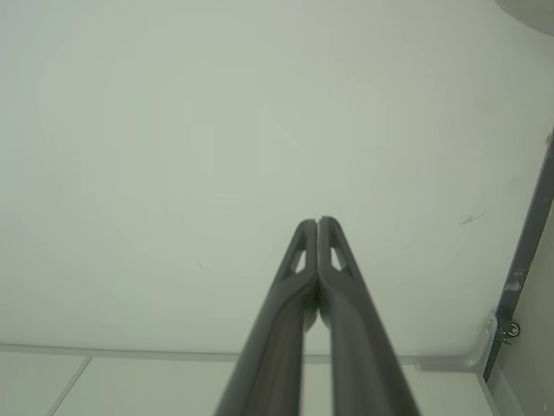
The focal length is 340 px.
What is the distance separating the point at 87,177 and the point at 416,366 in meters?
1.080

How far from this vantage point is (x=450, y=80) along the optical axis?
0.683 meters

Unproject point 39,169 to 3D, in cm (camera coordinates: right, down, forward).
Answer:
(-56.9, -9.0, 86.4)

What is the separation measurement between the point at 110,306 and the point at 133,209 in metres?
0.357

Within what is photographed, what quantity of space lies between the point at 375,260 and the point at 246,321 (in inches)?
16.73

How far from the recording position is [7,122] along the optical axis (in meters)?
0.825

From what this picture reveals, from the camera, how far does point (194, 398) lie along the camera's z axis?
0.958m

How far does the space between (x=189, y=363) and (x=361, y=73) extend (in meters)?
0.961

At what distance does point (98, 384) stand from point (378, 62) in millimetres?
1153

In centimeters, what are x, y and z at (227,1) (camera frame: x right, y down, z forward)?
(-8.8, -37.4, 66.5)

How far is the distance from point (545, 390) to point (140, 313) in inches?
43.79

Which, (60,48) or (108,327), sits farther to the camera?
(108,327)

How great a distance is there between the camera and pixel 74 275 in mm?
989

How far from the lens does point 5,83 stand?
0.788 metres

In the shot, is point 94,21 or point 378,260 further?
point 378,260

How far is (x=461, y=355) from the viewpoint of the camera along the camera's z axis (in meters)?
0.976

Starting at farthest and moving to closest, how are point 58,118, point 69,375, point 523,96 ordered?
point 69,375, point 58,118, point 523,96

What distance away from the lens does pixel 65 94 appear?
0.781 meters

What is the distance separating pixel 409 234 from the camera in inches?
32.71

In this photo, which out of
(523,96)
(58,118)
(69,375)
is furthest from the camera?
(69,375)

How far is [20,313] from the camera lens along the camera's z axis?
3.546 ft

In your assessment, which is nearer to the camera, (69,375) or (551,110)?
(551,110)

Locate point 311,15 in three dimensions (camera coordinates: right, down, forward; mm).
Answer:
(65, -353, 660)
